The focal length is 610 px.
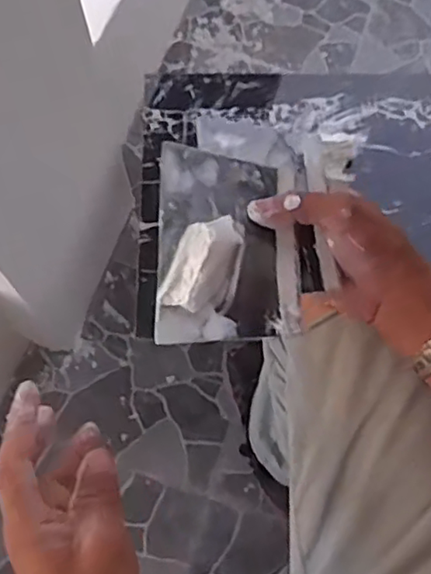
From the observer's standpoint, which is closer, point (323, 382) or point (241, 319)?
point (241, 319)

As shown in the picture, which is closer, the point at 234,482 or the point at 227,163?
the point at 227,163

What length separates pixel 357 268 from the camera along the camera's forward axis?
413 millimetres

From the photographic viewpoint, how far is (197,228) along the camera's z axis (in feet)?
1.30

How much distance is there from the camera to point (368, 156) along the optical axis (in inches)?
34.89

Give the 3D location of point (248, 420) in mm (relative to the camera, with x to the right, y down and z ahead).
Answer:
(46, 182, 822)

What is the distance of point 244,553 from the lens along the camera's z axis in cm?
84.0

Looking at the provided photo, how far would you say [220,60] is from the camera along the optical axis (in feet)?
3.92

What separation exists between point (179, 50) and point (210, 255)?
928 millimetres

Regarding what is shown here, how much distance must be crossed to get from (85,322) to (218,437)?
0.915 feet

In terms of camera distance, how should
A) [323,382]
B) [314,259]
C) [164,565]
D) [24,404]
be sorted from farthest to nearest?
[164,565]
[323,382]
[314,259]
[24,404]

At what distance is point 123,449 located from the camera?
0.89 metres

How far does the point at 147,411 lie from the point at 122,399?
0.04 metres

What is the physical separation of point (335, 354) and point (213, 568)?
49.3 centimetres

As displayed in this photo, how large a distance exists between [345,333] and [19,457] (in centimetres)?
25.5

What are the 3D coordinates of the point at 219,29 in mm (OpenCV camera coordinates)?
(9, -505, 1225)

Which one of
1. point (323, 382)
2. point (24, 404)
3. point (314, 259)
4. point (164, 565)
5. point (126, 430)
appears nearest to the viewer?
point (24, 404)

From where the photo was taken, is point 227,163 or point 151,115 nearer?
point 227,163

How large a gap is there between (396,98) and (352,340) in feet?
1.90

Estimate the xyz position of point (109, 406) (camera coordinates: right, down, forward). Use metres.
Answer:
(-0.160, 0.182, 0.926)

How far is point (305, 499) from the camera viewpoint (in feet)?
1.61

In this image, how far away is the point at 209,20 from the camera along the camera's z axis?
1233 mm

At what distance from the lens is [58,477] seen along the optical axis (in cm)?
40.5
